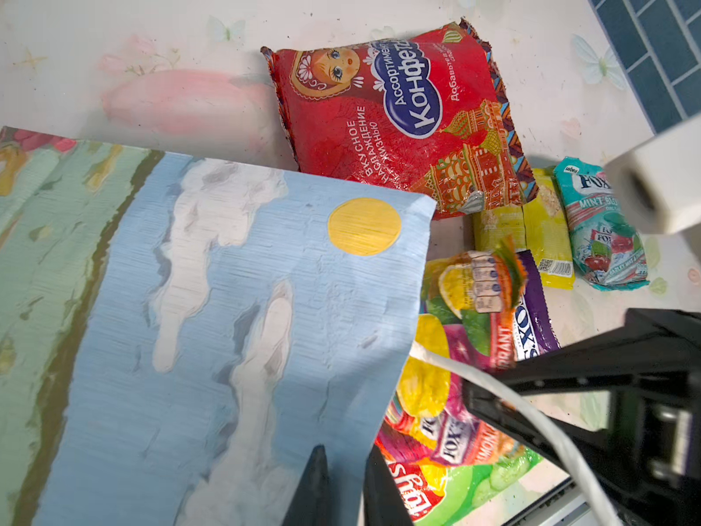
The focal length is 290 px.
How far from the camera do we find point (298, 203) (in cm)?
14.0

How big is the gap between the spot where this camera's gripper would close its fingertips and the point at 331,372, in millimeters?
23

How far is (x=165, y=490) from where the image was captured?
0.313 ft

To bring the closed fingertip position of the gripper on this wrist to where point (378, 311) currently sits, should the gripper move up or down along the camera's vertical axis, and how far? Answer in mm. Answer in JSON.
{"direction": "up", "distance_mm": 39}

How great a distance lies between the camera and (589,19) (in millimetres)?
507

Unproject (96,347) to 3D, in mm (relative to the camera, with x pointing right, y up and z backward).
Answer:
(-104, -32, -117)

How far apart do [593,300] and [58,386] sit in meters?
0.512

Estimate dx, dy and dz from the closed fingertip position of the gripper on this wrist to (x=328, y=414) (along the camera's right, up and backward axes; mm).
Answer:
(-5, 11, 0)

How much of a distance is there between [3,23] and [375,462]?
0.488 m

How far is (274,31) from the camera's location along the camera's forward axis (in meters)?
0.363

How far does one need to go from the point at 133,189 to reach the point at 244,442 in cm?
12.9

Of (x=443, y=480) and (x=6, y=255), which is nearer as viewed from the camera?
(x=6, y=255)

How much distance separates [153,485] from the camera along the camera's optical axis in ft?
0.316

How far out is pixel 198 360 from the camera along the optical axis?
112 millimetres

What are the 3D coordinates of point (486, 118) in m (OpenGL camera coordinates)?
(0.133, 0.131, -0.300)

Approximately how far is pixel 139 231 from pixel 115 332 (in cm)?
4.4

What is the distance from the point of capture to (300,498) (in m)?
0.066

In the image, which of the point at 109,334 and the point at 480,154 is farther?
the point at 480,154

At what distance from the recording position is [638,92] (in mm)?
538

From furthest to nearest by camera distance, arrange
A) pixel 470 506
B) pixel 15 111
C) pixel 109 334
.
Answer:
pixel 15 111
pixel 470 506
pixel 109 334

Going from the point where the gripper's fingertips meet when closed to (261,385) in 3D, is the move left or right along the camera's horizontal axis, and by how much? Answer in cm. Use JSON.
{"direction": "left", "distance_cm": 3.1}

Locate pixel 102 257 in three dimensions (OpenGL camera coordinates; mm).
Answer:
(-113, 2, -132)

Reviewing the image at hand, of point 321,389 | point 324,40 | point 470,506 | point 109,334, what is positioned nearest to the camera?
point 321,389

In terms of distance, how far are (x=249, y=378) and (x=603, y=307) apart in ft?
1.514

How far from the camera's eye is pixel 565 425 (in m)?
0.125

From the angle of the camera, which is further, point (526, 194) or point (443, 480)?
point (526, 194)

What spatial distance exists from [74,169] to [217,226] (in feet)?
0.320
